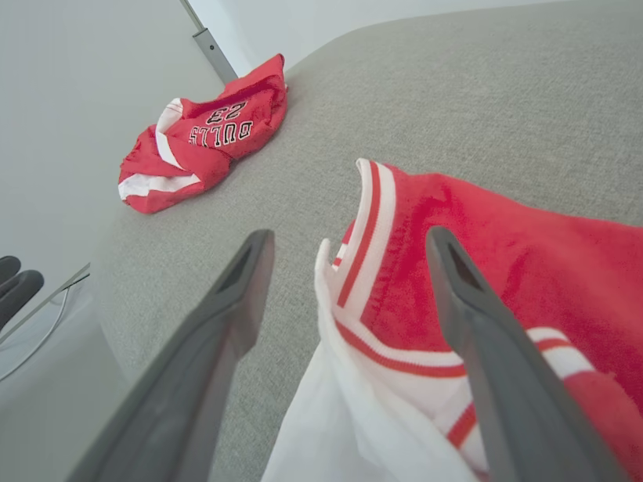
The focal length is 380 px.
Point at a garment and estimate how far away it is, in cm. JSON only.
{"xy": [204, 134], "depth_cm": 33.7}
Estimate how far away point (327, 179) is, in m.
0.263
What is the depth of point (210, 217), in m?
0.310
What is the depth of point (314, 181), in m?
0.270
